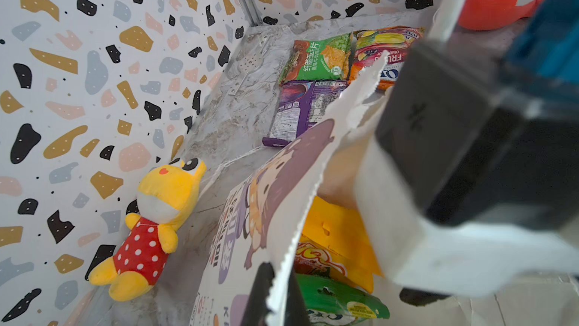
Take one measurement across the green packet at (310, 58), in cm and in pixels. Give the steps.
Actual span ≈ 12.7 cm
Opposite edges: (288, 60), (348, 56)
Span in pixels = √((348 - 288)² + (60 - 56)²) = 60 px
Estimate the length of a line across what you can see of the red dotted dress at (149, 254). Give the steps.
Actual span ≈ 6.6 cm
Opposite edges: (124, 242), (165, 261)
Span in pixels = √((165 - 124)² + (261 - 242)²) = 45 px
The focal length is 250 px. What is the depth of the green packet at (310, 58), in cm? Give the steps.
Distance = focal length × actual span / span in pixels = 250 × 12.7 / 60 = 52.9 cm
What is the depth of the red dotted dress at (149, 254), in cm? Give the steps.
Distance = focal length × actual span / span in pixels = 250 × 6.6 / 45 = 36.7 cm
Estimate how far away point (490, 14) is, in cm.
40.2
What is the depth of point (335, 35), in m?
0.581
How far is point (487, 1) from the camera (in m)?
0.392
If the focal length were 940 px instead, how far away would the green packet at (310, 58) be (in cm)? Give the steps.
Distance = focal length × actual span / span in pixels = 940 × 12.7 / 60 = 199.0 cm
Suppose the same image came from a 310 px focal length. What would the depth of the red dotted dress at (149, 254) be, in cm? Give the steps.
Distance = focal length × actual span / span in pixels = 310 × 6.6 / 45 = 45.5 cm
